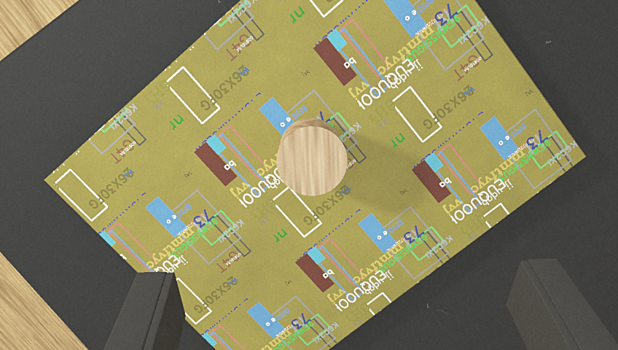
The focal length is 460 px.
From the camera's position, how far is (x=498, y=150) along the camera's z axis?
0.911 feet

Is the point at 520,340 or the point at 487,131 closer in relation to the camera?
the point at 487,131

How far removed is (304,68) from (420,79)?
0.220 ft

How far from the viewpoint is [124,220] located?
0.284 metres

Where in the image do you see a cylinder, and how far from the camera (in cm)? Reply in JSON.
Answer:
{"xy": [311, 157], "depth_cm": 23.7}

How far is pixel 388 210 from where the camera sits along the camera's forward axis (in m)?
0.285

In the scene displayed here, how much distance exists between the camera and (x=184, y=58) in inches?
10.34

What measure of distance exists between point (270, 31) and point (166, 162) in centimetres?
9.8

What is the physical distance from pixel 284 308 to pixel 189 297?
0.061 metres

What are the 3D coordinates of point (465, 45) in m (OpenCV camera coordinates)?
(0.089, -0.074, 0.263)

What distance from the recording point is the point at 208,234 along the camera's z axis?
11.30 inches

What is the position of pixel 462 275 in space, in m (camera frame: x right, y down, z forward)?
(0.106, 0.069, 0.320)

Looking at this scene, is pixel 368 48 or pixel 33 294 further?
pixel 33 294

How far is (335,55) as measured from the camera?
0.263 meters

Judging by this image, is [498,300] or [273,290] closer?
[273,290]

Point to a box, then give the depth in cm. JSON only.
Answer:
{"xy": [398, 197], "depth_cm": 28.4}

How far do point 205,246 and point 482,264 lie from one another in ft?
0.614

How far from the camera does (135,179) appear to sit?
0.278 metres

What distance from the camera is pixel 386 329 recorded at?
328mm
